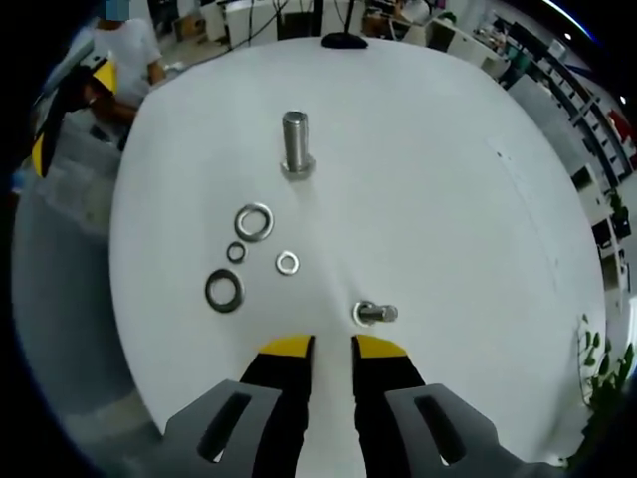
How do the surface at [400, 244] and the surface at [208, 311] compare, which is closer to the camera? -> the surface at [208, 311]
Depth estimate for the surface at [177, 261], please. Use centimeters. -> 15.6 centimeters
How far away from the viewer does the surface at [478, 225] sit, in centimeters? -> 19.1 centimeters
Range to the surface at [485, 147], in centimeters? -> 24.1 centimeters
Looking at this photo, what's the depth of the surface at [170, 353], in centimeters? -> 13.1 centimeters
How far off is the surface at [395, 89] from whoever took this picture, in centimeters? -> 26.0 centimeters
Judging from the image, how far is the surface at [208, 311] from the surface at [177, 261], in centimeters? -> 5.5 centimeters
